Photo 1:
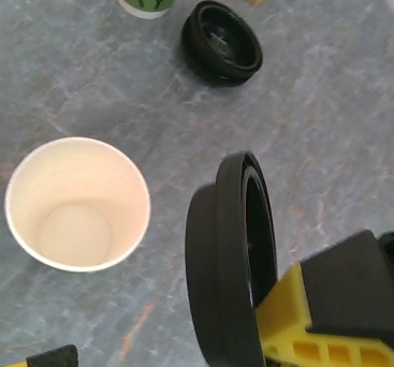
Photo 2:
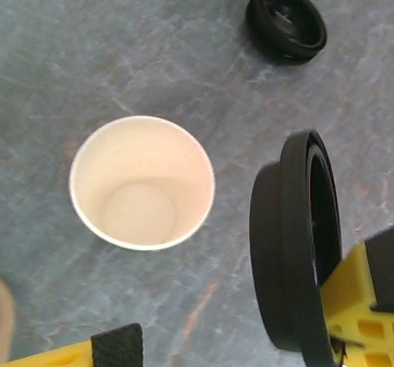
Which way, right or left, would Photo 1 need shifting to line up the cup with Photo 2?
right
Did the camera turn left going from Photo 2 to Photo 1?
no
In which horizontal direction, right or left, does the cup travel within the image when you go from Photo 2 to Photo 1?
left
